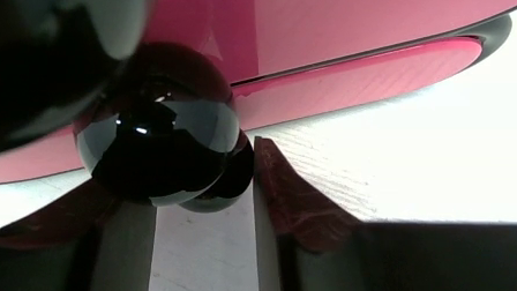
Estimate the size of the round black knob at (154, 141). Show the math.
Physical size ≈ 3.3 cm
Edge pixels: (112, 191), (216, 71)
Size in pixels = √((216 − 112)² + (191 − 71)²) = 159 px
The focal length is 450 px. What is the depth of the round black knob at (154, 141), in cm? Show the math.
Distance = focal length × physical size / size in pixels = 450 × 3.3 / 159 = 9.3 cm
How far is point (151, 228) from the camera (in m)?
0.127
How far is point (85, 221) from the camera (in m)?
0.080
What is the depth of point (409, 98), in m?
0.174
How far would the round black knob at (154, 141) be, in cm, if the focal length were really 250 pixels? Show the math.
Distance = focal length × physical size / size in pixels = 250 × 3.3 / 159 = 5.2 cm
